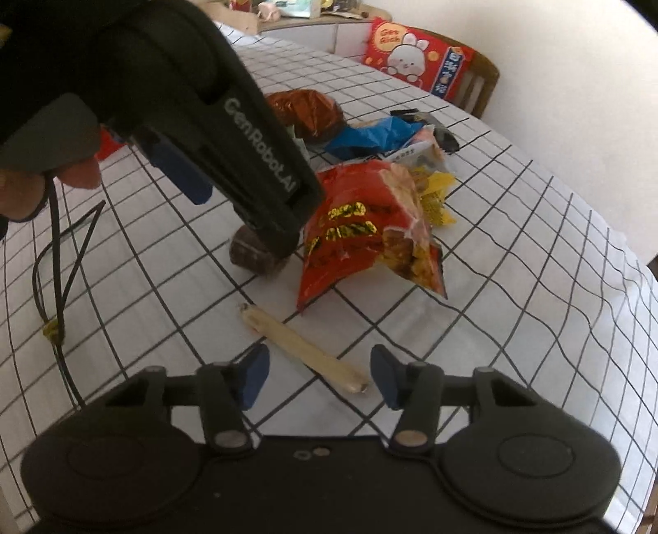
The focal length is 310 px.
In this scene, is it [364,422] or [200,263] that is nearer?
[364,422]

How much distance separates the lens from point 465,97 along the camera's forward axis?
31.54 inches

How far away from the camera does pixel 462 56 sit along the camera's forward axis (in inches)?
27.66

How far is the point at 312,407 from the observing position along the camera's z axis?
0.160m

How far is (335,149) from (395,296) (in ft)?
0.464

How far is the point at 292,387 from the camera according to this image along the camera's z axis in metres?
0.166

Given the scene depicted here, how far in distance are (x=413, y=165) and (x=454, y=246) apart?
7.4 centimetres

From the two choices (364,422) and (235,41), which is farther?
(235,41)

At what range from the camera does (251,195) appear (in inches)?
3.55

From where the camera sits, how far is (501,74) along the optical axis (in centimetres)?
70.0

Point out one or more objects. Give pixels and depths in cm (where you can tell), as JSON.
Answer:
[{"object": "black cord", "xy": [57, 254]}, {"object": "pale sausage stick", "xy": [304, 349], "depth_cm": 17.2}, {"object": "red rabbit cushion", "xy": [415, 58], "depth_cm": 75.5}]

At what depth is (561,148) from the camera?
0.705m

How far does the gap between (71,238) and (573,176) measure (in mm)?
1228

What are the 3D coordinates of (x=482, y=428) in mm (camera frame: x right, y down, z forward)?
(35, 33, 55)

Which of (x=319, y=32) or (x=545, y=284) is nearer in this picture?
(x=545, y=284)

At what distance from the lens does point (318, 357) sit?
17.0 cm

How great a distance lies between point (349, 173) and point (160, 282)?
0.148 meters

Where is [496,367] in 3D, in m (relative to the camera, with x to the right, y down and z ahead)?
(0.118, 0.059, 0.179)
